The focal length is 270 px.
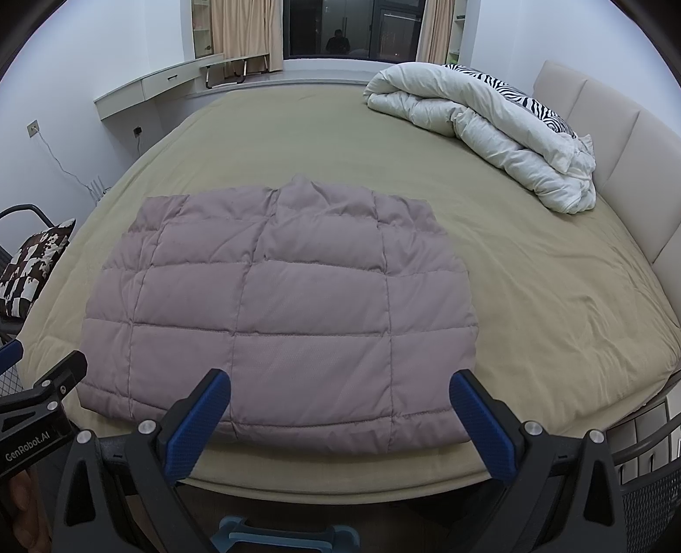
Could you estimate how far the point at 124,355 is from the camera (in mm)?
193

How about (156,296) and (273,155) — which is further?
(273,155)

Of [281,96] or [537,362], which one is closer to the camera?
[537,362]

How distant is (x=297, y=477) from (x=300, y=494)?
0.79 inches

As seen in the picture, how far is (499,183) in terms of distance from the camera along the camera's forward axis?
61.8cm

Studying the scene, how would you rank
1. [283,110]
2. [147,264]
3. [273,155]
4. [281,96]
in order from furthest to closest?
1. [281,96]
2. [283,110]
3. [273,155]
4. [147,264]

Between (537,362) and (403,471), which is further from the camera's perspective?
(537,362)

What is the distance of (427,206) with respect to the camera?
0.37m

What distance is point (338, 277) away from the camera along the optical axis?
26.3 cm

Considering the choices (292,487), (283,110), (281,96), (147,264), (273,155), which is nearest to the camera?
(292,487)

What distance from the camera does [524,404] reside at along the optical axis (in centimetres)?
24.2

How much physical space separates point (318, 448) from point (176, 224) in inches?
11.88

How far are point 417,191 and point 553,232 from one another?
370 mm

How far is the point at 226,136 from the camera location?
716mm

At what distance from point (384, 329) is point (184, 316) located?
0.19 m

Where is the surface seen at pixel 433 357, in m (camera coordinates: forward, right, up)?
(0.226, 0.085, -0.074)

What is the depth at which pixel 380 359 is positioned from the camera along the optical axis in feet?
0.73

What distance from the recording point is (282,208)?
0.30m

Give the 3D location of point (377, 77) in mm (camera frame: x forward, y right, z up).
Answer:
(876, 156, 838)

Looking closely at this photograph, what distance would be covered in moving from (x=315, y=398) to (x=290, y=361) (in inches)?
1.54

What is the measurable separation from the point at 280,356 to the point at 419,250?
192 millimetres

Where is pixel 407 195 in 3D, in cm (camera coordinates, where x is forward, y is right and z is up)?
(51.4, 13.5, 16.5)

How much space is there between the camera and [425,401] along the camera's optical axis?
20.6 cm
